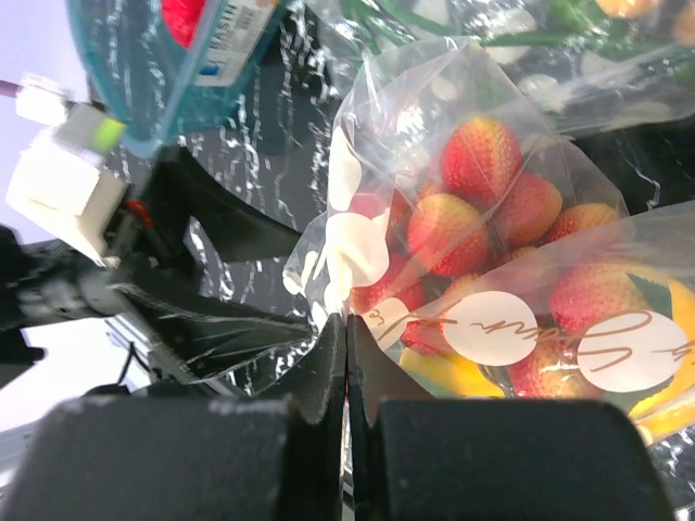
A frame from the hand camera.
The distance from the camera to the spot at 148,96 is 478 mm.
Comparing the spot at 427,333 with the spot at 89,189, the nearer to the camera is the spot at 427,333.
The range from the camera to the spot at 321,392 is 79 mm.
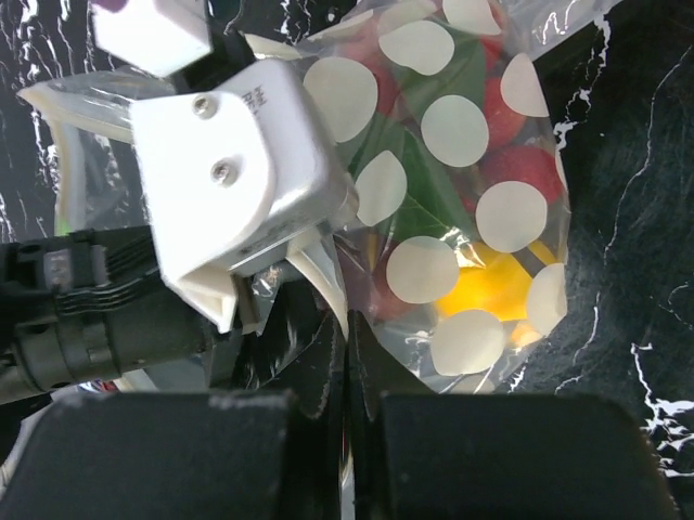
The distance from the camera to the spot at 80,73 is 391 mm.
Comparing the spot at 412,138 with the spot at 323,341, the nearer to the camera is the spot at 323,341.
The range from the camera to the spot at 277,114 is 96 mm.
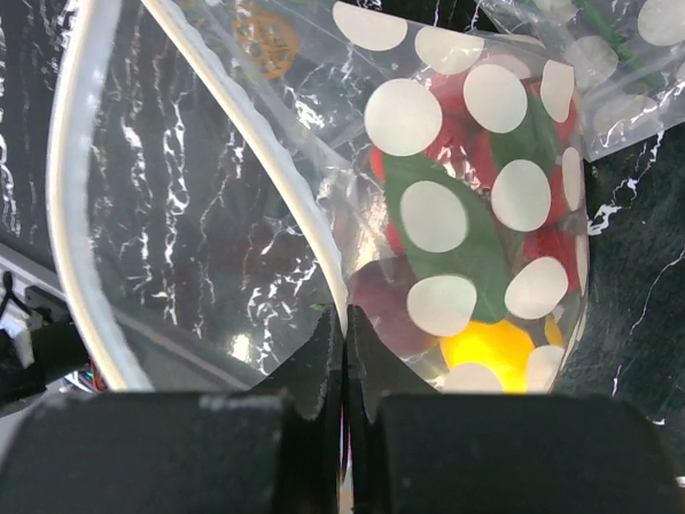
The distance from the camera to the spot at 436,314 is 164 mm.
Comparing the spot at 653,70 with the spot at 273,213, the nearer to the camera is the spot at 653,70.
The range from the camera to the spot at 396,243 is 160 mm.
